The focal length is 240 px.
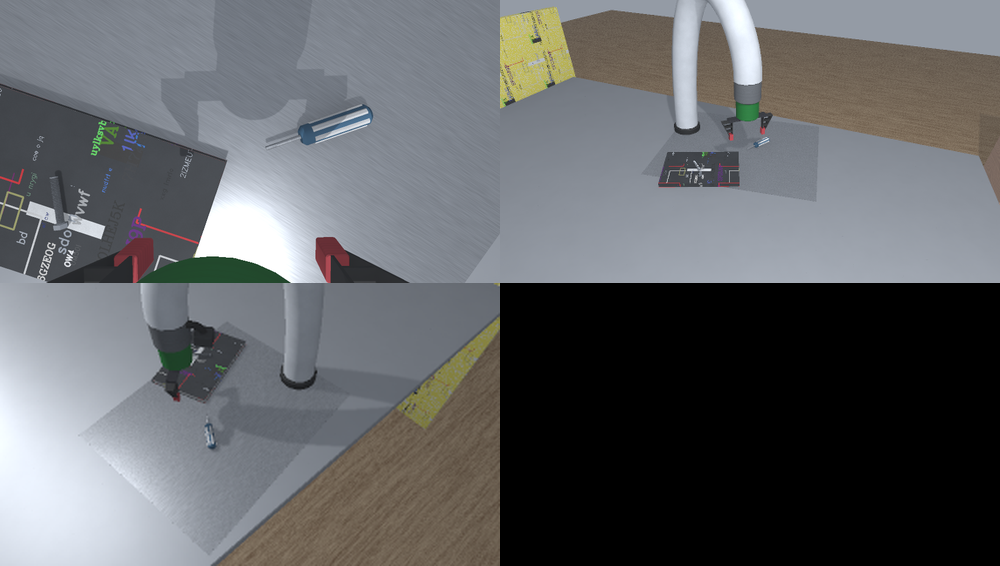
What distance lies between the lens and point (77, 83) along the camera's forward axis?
0.709 feet

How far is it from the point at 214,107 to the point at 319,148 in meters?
0.102

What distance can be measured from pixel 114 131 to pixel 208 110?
0.264 feet

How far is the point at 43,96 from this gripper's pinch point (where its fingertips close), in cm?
21.9

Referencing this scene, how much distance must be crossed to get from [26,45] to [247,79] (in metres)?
0.198

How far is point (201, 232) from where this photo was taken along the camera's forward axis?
20.9 cm

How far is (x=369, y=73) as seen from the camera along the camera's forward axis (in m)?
0.216

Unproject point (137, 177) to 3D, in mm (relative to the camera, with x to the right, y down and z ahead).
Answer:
(-96, 30, 207)

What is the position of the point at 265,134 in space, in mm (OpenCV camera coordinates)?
(14, -7, 218)

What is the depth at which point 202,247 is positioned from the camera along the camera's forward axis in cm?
22.3

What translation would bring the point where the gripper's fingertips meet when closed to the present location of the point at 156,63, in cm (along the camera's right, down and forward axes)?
(-7.4, -12.7, 8.4)

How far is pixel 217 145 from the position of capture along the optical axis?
219mm

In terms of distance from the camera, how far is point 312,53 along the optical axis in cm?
21.5

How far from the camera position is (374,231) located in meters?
0.223

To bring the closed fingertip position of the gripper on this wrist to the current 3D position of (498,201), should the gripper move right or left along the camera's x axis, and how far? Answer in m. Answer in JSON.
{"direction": "right", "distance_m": 0.235}

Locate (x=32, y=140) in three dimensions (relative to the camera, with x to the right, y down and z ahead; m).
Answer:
(-0.184, -0.001, 0.205)

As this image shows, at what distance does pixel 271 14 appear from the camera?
0.213 meters

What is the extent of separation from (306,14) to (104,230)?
0.257 metres

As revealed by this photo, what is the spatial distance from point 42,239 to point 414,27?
37.3 cm

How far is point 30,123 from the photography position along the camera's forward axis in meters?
0.204

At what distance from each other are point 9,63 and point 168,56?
0.141 meters
